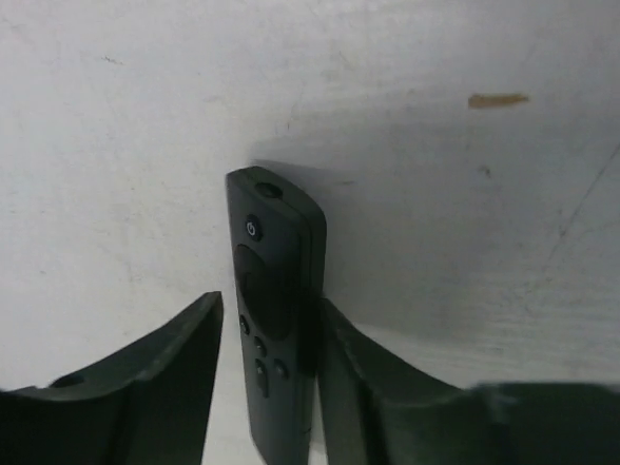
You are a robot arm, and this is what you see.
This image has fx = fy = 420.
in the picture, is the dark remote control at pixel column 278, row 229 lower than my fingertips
No.
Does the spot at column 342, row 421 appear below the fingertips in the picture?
Yes.
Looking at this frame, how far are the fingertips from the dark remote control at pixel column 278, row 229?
I estimate 4.3 centimeters.
